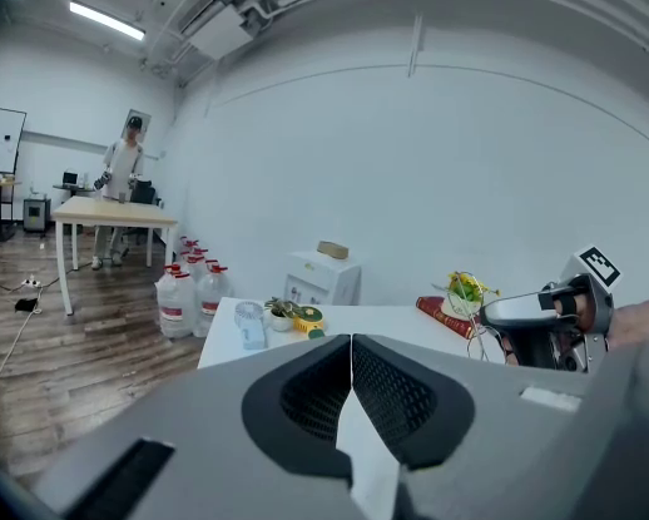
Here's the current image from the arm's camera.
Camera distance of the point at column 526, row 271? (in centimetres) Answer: 62.9 cm
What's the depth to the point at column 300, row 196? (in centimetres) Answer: 126.9 cm
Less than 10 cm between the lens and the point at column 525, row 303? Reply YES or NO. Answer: NO
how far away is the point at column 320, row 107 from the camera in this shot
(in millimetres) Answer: 1138 mm
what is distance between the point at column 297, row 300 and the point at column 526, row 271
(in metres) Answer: 1.169 m
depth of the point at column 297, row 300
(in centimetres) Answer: 94.6 cm
